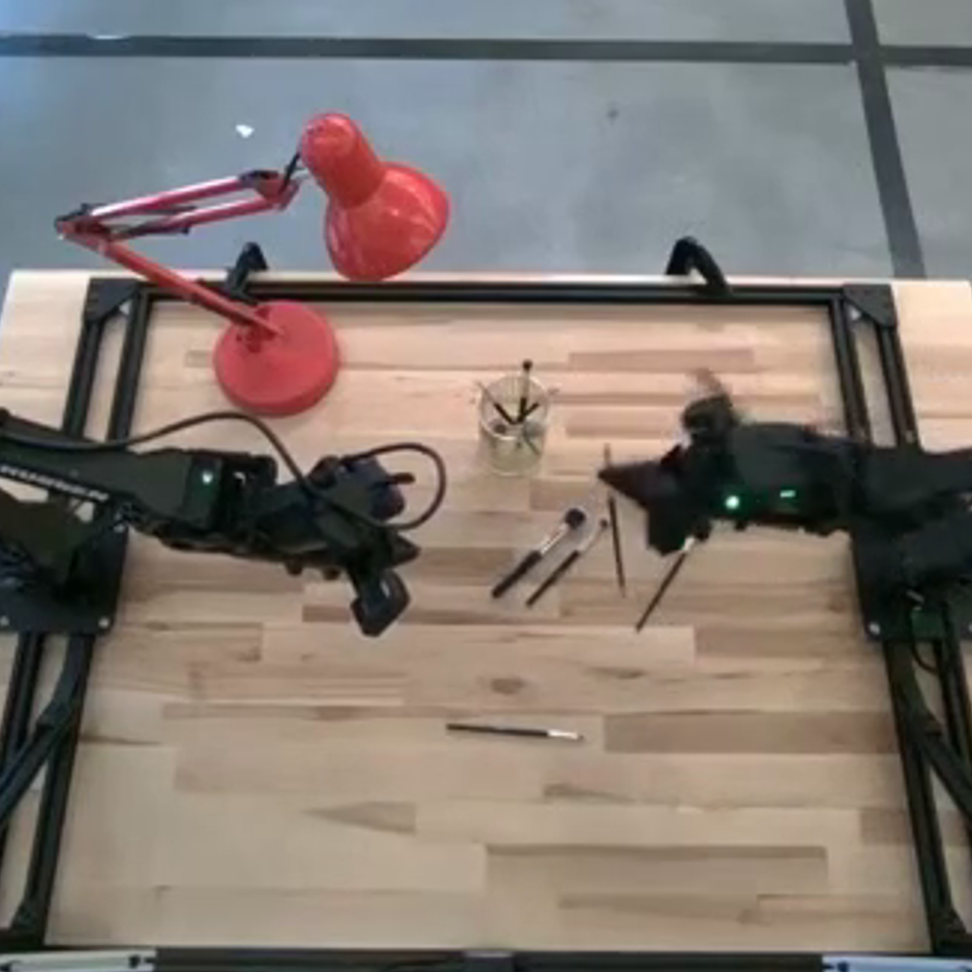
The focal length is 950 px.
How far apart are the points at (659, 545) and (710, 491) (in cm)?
7.6
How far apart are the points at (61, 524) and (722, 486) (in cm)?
61.9
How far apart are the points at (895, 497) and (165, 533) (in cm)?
58.6
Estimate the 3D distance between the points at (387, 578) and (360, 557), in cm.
4.9
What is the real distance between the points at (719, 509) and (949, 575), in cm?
24.3
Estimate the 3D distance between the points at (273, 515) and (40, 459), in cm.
17.5
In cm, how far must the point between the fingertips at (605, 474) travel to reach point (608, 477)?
0.9
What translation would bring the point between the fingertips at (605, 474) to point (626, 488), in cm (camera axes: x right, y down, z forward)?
1.7, 1.4, -2.1
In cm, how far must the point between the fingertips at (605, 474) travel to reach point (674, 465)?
6.9
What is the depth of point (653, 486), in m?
0.812
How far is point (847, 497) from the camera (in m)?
0.781
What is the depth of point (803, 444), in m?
0.756
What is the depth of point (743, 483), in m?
0.837
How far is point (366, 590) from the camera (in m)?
0.833
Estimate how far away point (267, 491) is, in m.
0.758
